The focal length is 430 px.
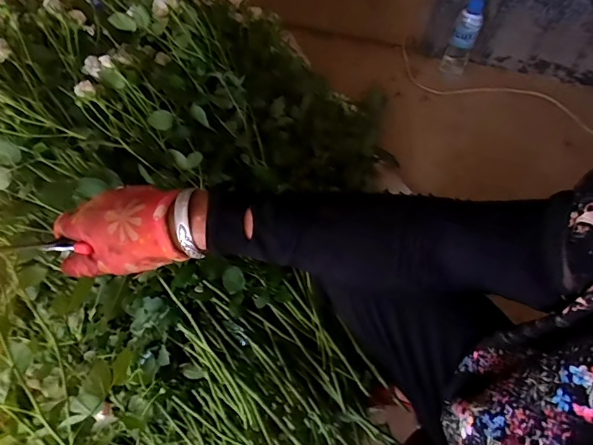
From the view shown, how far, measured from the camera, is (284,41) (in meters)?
1.12

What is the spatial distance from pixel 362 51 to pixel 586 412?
3.884 ft

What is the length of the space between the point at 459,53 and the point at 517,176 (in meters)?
0.36

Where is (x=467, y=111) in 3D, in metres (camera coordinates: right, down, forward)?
(0.455, -0.296, 1.130)

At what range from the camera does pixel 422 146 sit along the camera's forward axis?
116.6cm

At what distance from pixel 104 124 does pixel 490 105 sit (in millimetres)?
981

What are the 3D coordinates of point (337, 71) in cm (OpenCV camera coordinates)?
(12.9, -47.4, 134.5)

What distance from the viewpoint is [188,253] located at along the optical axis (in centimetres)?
37.1

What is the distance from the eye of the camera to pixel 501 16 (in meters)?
1.09

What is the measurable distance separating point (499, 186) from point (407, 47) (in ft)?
1.64

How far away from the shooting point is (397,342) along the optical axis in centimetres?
46.2

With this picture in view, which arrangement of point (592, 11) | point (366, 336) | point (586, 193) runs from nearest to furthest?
point (586, 193) → point (366, 336) → point (592, 11)

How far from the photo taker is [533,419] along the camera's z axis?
261 mm

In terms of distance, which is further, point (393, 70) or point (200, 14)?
point (393, 70)

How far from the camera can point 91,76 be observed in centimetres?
55.7

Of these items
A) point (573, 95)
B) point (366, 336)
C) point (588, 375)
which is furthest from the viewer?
point (573, 95)

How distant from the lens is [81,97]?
52.1 cm

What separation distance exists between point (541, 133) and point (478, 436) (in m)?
1.04

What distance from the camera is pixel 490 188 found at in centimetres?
114.9

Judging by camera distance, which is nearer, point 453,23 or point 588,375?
point 588,375

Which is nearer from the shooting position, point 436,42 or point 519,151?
point 519,151

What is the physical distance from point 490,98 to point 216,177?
2.959 ft

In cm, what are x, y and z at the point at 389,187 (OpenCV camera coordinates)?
(21.0, -7.9, 96.5)
